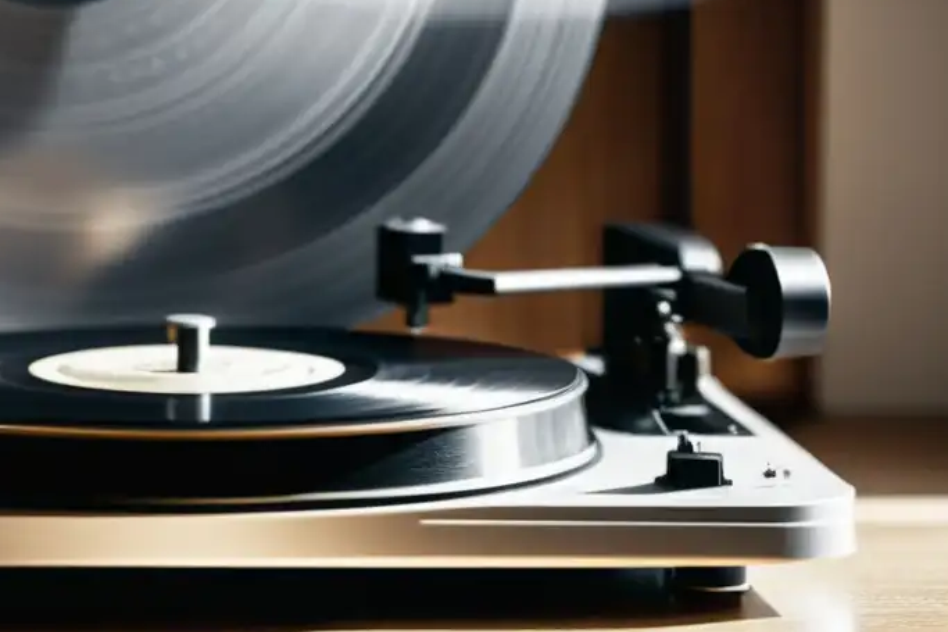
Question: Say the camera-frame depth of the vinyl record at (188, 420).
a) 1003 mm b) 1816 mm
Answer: a

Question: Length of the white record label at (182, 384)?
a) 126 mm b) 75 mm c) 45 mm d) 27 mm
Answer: a

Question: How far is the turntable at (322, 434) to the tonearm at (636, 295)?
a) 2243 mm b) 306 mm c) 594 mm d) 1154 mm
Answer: b

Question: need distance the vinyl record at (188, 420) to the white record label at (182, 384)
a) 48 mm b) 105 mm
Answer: b

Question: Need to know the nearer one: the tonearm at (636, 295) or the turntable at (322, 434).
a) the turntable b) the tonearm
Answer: a

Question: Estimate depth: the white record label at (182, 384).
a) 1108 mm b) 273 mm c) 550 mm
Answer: a

